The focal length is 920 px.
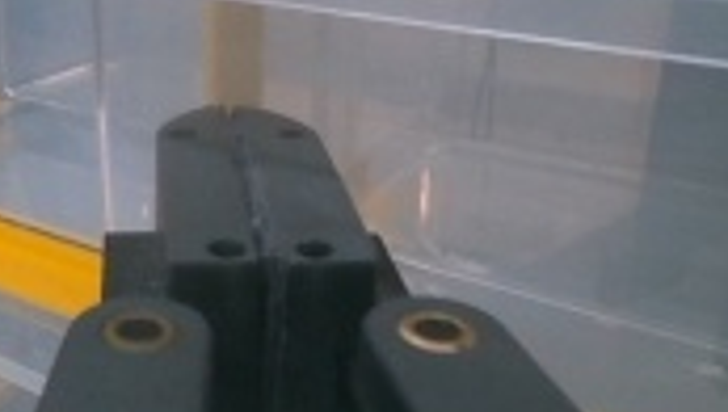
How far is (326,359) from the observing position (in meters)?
0.086

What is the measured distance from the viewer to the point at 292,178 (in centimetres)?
10.0

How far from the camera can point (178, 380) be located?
6.6 cm

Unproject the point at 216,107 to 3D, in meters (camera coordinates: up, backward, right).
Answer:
(0.014, -0.132, -0.021)

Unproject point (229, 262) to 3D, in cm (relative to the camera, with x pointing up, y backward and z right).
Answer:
(-0.5, -8.4, -1.2)

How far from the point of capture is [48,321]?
0.179 meters

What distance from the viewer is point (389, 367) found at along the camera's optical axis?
71 mm

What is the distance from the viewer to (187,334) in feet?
0.233

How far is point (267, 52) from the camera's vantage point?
0.488 feet

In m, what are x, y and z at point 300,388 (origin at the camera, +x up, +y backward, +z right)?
(-0.017, -0.086, -0.006)

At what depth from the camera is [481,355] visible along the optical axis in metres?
0.074

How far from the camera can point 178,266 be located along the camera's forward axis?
0.083 metres
